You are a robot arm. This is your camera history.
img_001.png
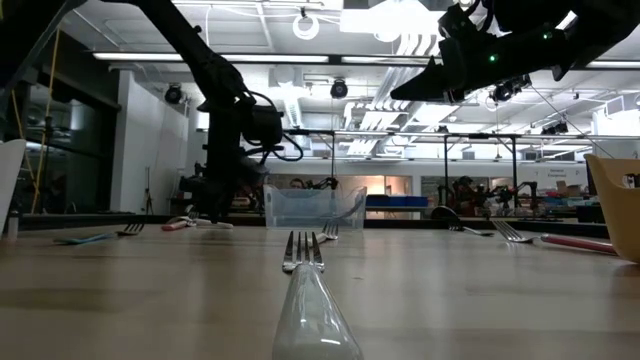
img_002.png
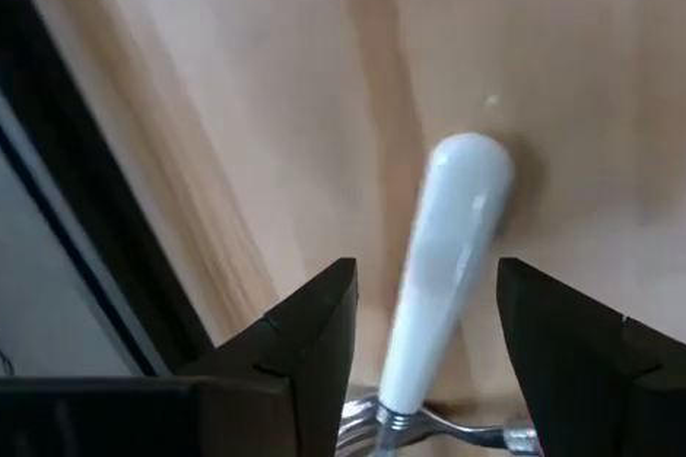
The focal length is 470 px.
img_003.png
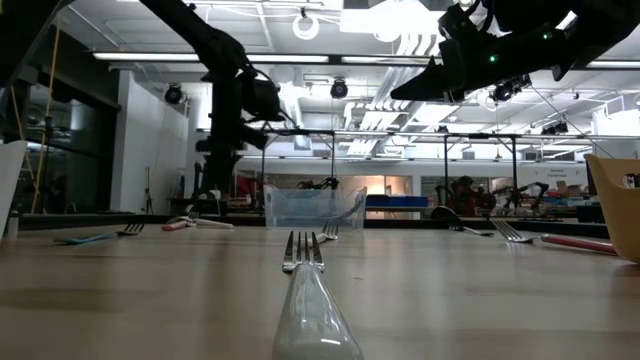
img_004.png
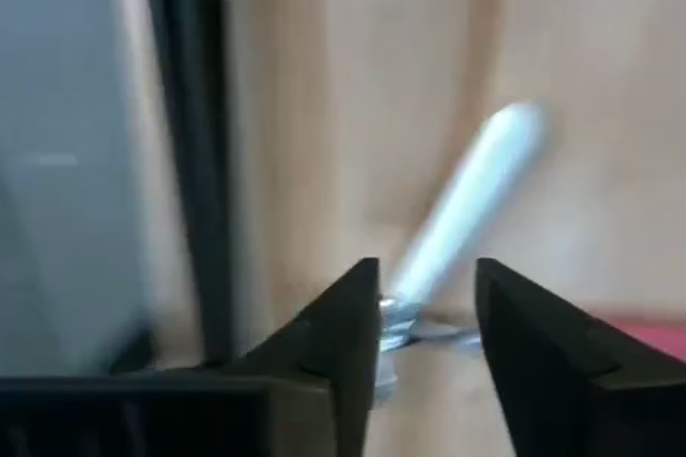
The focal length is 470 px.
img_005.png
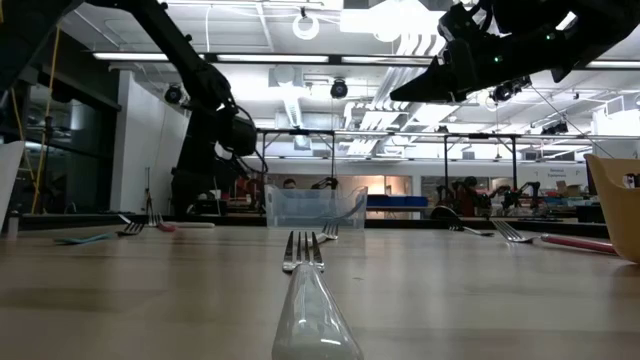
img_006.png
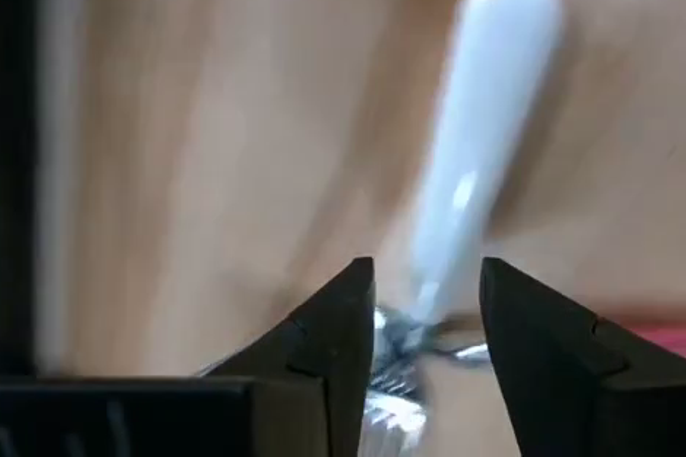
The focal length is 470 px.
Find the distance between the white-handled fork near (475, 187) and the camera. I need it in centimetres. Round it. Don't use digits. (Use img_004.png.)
sixteen centimetres
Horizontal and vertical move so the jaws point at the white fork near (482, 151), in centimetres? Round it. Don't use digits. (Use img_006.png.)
right: one centimetre, then up: three centimetres
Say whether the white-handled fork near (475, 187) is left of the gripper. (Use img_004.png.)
no
